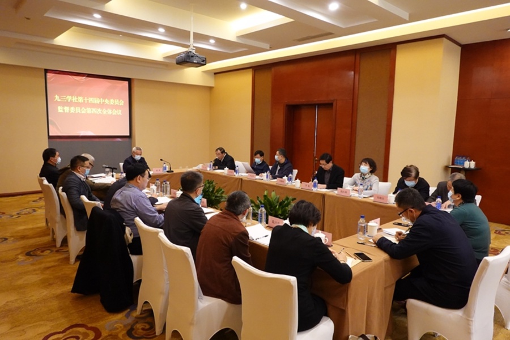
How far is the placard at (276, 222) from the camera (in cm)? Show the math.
Edges: (267, 222), (283, 222)
Physical size across the line of sight ≈ 14.4 cm
Apparent size = 283 - 267 = 16 px
Focal length ≈ 350 px
Depth = focal length · physical size / apparent size = 350 · 14.4 / 16 = 315.0 cm
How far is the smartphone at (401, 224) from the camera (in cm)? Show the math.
Edges: (392, 223), (411, 225)
Physical size across the line of sight ≈ 18.0 cm
Apparent size = √((411 - 392)² + (225 - 223)²) = 19 px
Depth = focal length · physical size / apparent size = 350 · 18.0 / 19 = 331.6 cm
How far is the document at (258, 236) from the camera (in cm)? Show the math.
Edges: (245, 227), (270, 237)
Physical size across the line of sight ≈ 21.9 cm
Apparent size = √((270 - 245)² + (237 - 227)²) = 27 px
Depth = focal length · physical size / apparent size = 350 · 21.9 / 27 = 283.9 cm
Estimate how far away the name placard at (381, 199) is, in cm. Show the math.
Edges: (373, 197), (388, 199)
Physical size across the line of sight ≈ 18.7 cm
Apparent size = √((388 - 373)² + (199 - 197)²) = 15 px
Depth = focal length · physical size / apparent size = 350 · 18.7 / 15 = 436.3 cm
